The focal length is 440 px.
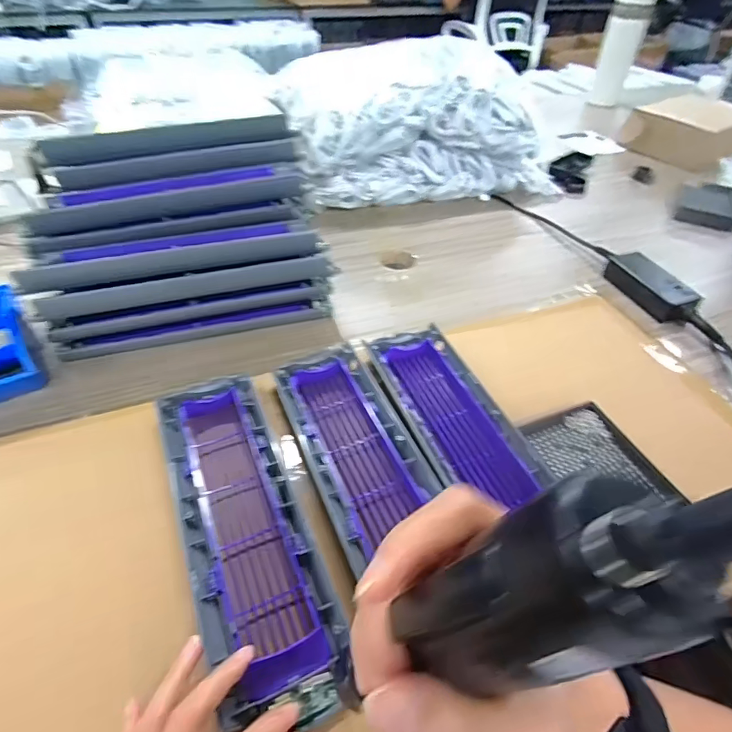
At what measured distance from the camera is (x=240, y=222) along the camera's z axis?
53.1cm

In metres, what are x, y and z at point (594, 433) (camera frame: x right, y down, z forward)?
(0.207, 0.062, 0.393)

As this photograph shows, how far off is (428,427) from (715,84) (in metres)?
1.868

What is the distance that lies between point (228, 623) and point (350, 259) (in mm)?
486

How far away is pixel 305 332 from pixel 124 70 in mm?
581

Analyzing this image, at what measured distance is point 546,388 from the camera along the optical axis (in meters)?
0.531

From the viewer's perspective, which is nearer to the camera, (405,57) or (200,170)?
(200,170)

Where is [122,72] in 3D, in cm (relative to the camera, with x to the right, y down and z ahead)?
(-38.9, -46.8, 74.2)

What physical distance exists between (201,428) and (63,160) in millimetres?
350

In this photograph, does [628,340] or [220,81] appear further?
[220,81]

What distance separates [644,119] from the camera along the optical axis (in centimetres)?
98.8

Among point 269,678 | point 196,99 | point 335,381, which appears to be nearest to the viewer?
point 269,678

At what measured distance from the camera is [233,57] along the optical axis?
2.890 feet

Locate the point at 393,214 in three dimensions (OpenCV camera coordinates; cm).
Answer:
(5.3, -28.0, 83.4)

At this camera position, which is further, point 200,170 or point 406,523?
point 200,170

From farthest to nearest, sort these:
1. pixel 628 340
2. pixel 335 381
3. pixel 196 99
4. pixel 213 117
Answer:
pixel 196 99 > pixel 213 117 > pixel 628 340 > pixel 335 381

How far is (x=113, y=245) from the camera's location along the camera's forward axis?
49.8 centimetres

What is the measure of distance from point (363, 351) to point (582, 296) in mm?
313

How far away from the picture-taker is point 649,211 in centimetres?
83.0

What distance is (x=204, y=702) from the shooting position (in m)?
0.232

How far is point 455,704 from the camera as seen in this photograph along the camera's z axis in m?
0.121

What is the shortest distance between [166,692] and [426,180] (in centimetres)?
73.9

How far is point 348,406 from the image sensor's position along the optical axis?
1.371 ft
